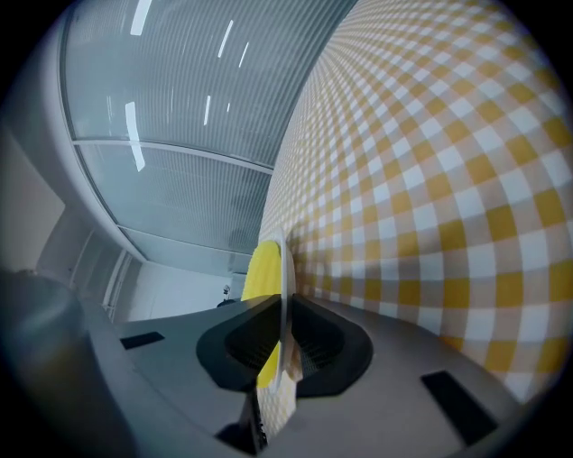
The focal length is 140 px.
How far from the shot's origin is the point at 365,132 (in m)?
0.09

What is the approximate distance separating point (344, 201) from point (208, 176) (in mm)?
882

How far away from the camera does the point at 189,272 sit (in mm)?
2055

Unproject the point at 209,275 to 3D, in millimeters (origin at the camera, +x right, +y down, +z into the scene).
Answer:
(-1350, 820, 2167)

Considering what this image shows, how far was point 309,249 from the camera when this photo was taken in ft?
0.45

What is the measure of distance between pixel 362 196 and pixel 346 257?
0.143ft

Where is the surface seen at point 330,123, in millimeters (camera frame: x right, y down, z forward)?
(54, -130, 140)

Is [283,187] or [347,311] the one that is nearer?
[347,311]

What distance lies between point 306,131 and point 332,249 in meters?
0.23

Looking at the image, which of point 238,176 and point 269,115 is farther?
point 238,176

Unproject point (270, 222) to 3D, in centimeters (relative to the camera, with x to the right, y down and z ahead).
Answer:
(-4.1, -1.7, 34.5)

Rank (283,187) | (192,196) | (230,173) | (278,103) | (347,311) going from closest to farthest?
(347,311) → (283,187) → (278,103) → (230,173) → (192,196)

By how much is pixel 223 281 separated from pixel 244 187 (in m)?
2.00

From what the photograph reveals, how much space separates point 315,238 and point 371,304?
78mm

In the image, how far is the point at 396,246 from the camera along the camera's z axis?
5.7 cm

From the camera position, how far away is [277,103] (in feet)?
1.54

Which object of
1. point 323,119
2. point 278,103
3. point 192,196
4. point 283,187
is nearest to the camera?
point 323,119

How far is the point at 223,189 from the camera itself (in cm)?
83.4

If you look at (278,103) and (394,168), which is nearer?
(394,168)

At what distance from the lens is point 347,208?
9.7 centimetres

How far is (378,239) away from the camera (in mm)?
68

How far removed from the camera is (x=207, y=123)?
0.51 metres

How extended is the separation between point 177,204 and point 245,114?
84.1cm
